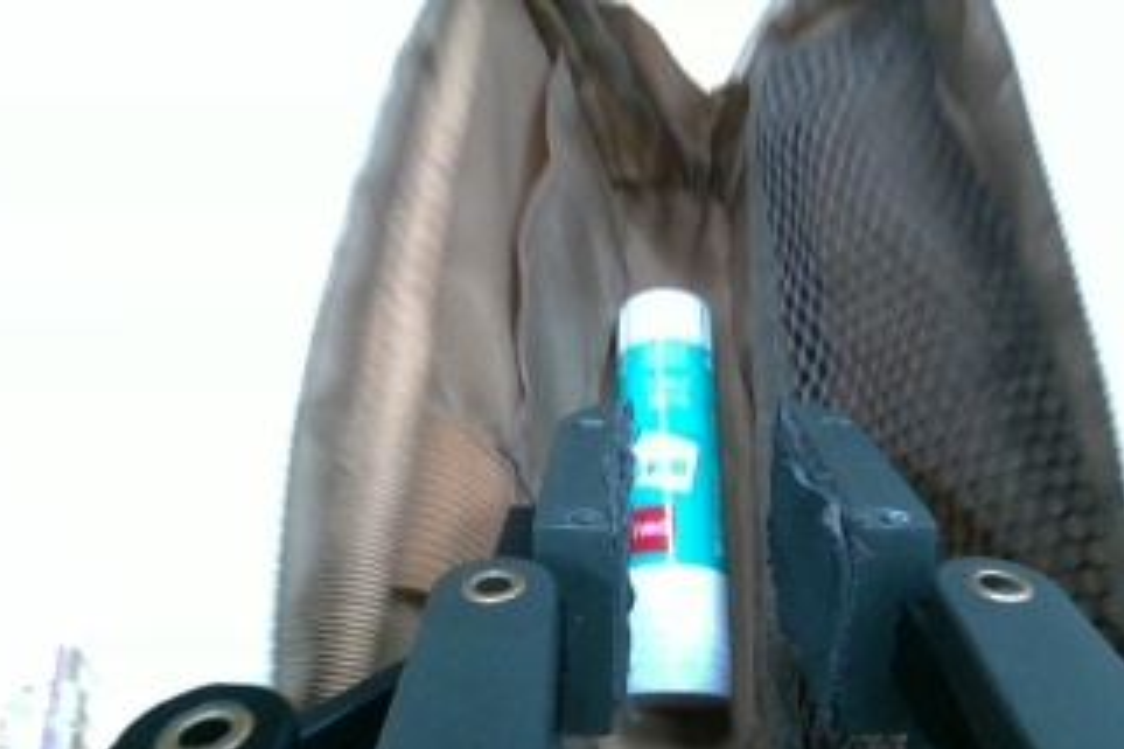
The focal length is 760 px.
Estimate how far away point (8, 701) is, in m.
0.170
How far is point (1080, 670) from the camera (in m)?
0.061
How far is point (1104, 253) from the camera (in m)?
0.227
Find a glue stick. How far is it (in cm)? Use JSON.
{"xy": [681, 572], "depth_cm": 15.8}
